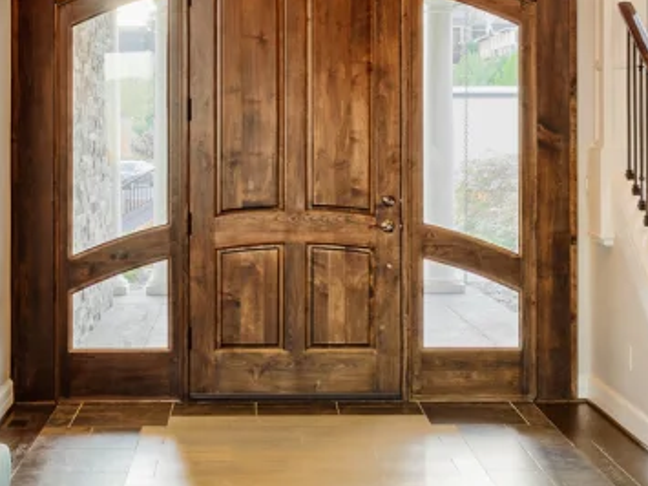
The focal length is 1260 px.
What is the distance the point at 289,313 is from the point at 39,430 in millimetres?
1418

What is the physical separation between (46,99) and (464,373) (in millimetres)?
2632

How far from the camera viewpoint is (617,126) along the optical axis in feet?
21.0

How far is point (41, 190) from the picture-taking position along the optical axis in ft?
21.6

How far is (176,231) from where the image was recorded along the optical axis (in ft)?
21.8

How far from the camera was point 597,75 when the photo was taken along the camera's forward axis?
6.54 m

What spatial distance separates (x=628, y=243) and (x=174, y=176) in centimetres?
237

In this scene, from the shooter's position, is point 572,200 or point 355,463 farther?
point 572,200

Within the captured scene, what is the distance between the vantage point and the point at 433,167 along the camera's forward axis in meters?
6.70

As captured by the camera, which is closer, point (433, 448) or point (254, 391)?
point (433, 448)

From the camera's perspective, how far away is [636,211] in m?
6.03

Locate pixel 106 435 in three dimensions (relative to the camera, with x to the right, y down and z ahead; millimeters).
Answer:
(-1008, 893, 5932)

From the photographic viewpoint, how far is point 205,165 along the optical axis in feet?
21.8

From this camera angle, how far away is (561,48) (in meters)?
6.62

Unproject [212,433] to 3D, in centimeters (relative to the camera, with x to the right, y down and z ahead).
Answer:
(-52, 89, 598)

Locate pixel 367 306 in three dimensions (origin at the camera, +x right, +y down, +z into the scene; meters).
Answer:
(0.23, 0.33, 6.68)

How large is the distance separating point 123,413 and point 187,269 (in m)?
0.81

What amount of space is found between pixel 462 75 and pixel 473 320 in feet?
4.30

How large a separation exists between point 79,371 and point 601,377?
8.96ft

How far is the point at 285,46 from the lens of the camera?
21.7ft

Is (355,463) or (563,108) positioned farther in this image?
(563,108)
